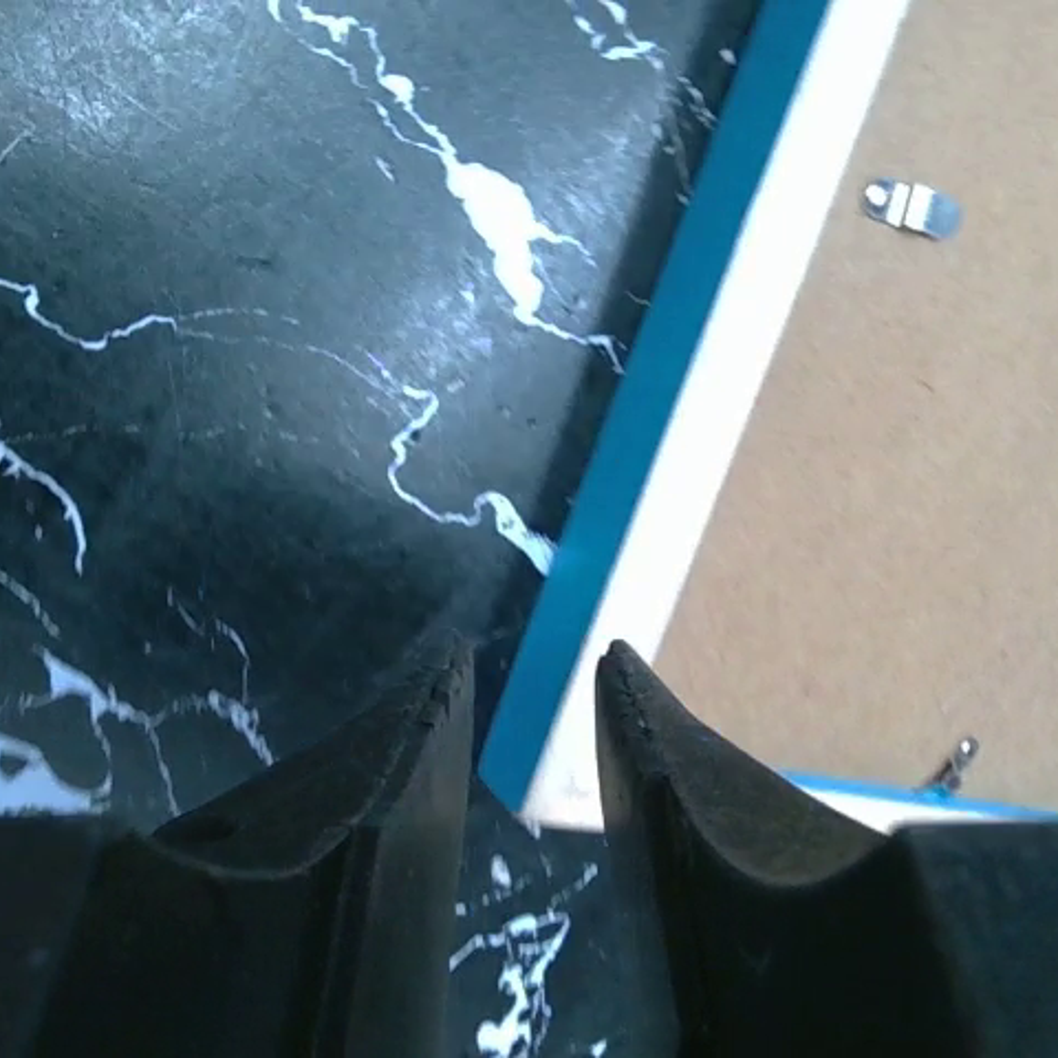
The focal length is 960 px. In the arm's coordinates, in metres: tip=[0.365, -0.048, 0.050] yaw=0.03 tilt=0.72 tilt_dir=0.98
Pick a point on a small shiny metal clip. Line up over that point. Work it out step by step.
Small shiny metal clip: at (902, 203)
Where the gripper would land: (455, 589)
Offset right in the image ≈ 0.092 m
Offset up in the image ≈ 0.068 m
Image right, in the arm's axes = (cos(yaw), sin(yaw)) = (cos(0.03), sin(0.03)) = (1.000, 0.030)
Image up, in the arm's axes = (-sin(yaw), cos(yaw)) = (-0.030, 1.000)
Move = offset right × image right + offset up × image up = 0.092 × (1.000, 0.030) + 0.068 × (-0.030, 1.000) = (0.090, 0.071) m
New position = tip + move = (0.365, -0.048) + (0.090, 0.071) = (0.455, 0.023) m
Length of the move = √(0.090² + 0.071²) = 0.115 m
Already lined up (within 0.02 m)? 0.115 ≥ 0.02, so no
